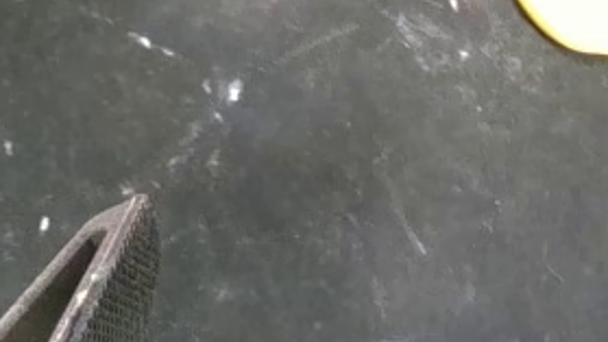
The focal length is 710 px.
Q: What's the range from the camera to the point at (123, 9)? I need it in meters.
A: 0.263 m
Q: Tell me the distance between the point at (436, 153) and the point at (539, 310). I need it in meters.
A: 0.070 m
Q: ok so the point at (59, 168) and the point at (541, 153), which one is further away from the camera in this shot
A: The point at (541, 153)
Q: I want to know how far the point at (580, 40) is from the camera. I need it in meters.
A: 0.284 m
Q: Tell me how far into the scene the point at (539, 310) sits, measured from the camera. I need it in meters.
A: 0.253 m
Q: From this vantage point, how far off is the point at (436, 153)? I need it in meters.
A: 0.267 m
